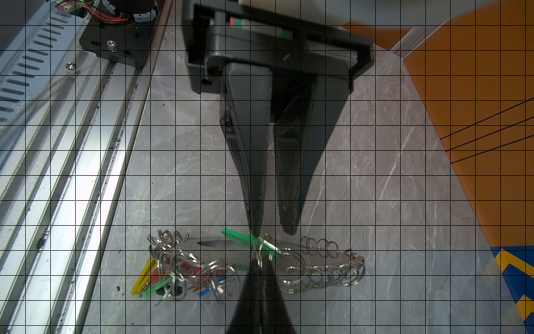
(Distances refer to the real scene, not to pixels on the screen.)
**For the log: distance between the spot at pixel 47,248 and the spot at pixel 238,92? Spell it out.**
eight inches

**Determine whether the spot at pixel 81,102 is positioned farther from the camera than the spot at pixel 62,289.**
yes

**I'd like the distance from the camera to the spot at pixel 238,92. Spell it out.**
three inches

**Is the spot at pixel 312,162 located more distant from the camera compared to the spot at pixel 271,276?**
yes

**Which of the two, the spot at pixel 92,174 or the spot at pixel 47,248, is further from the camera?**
the spot at pixel 92,174

